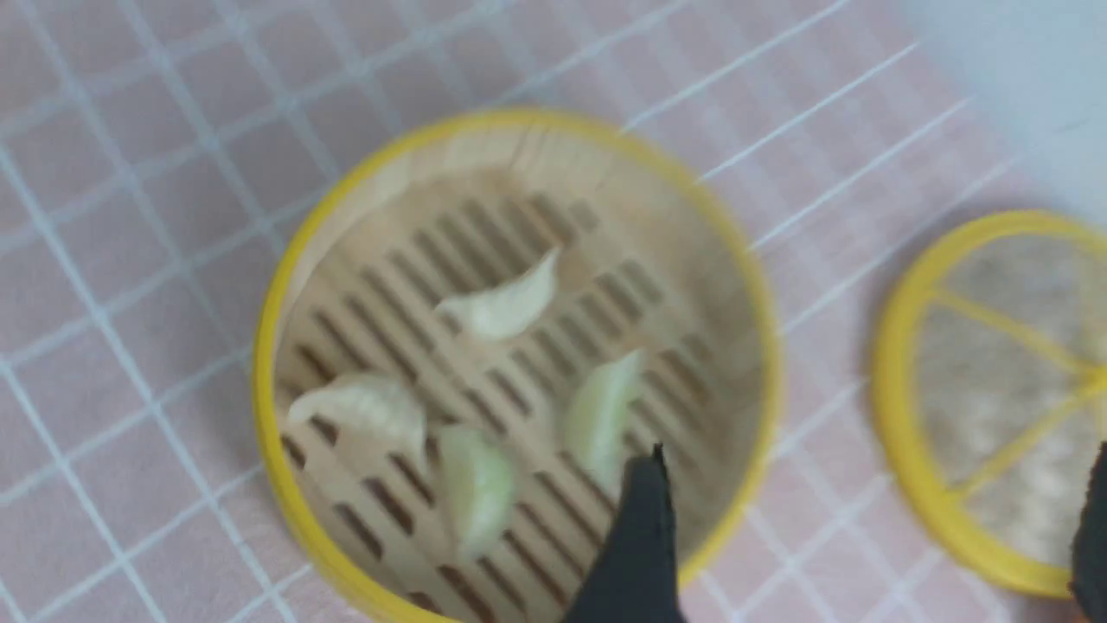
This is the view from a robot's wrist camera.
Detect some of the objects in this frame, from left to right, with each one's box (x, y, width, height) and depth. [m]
1. yellow bamboo steamer basket: [253, 110, 527, 513], 0.382 m
2. white dumpling: [288, 372, 138, 97], 0.316 m
3. white dumpling: [437, 247, 124, 94], 0.348 m
4. white dumpling: [438, 425, 78, 136], 0.318 m
5. white dumpling: [562, 350, 84, 143], 0.336 m
6. yellow round steamer lid: [873, 212, 234, 385], 0.418 m

